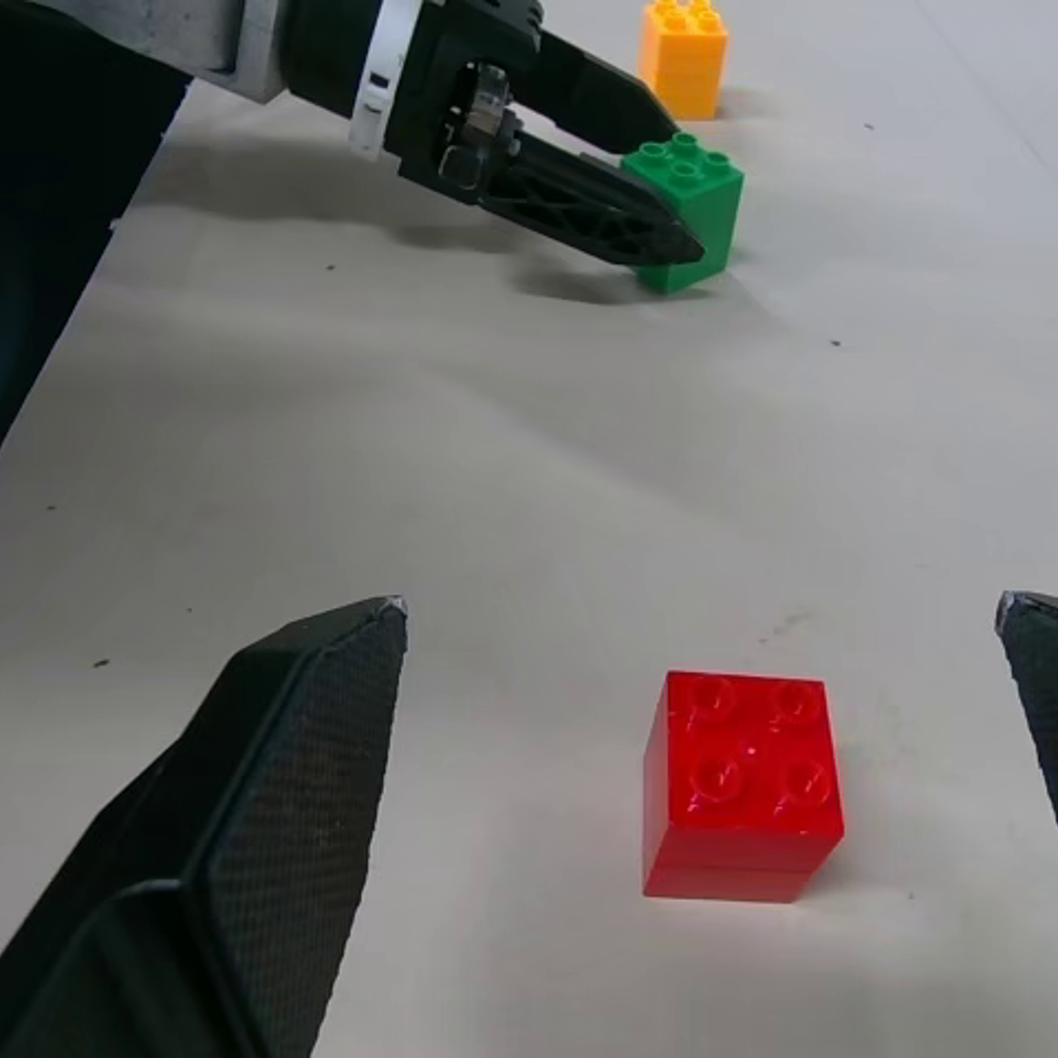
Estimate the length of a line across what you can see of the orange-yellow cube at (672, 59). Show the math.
True size ≈ 3.7 cm
Edge pixels: (640, 59), (724, 59)
Size in the image = 724 − 640 = 84 px
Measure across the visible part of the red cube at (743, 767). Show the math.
True size ≈ 4.5 cm
Edge pixels: (743, 675), (743, 898)
Size in the image = 898 − 675 = 223 px
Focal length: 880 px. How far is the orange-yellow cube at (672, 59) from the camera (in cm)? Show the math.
Distance from the camera = focal length × true size ÷ size in the image = 880 × 3.7 ÷ 84 = 38.8 cm
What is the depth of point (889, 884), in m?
0.183
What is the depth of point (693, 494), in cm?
25.0
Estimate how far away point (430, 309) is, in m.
0.288
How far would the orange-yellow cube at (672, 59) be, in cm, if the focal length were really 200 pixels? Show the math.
Distance from the camera = focal length × true size ÷ size in the image = 200 × 3.7 ÷ 84 = 8.8 cm
